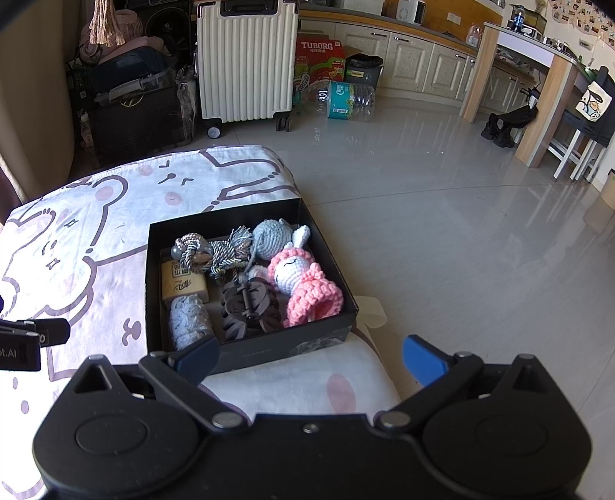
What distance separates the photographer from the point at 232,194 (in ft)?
1.511

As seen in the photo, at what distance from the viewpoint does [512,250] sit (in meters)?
0.729

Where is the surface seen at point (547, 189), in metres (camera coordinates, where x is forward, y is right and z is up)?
(1.102, 1.248, 0.415)

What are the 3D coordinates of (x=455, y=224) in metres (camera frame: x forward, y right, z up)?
(0.761, 0.416, 0.126)

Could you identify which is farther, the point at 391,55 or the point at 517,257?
the point at 391,55

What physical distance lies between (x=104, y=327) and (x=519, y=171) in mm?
1694

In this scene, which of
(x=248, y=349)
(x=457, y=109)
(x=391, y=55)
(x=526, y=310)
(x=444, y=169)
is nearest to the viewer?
(x=248, y=349)

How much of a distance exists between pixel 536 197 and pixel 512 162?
32.2cm

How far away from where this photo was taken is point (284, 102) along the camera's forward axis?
0.940m

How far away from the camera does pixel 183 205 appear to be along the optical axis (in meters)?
0.435

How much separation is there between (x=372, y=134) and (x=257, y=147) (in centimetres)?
69.3

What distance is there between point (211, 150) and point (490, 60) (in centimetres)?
176.7

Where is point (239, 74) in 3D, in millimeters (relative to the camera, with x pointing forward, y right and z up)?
(811, -259, 672)

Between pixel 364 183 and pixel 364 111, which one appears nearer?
pixel 364 183

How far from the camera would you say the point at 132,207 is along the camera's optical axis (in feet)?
1.398

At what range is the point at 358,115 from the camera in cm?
113.1

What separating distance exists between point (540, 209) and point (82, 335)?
147.9 centimetres

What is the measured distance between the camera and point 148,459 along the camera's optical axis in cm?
3.8

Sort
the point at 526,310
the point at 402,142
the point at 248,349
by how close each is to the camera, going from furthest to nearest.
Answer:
1. the point at 402,142
2. the point at 526,310
3. the point at 248,349

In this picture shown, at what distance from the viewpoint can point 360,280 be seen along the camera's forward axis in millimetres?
594

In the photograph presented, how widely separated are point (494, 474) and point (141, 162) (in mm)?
665

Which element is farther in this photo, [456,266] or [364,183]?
[364,183]

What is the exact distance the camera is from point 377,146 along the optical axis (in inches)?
39.90
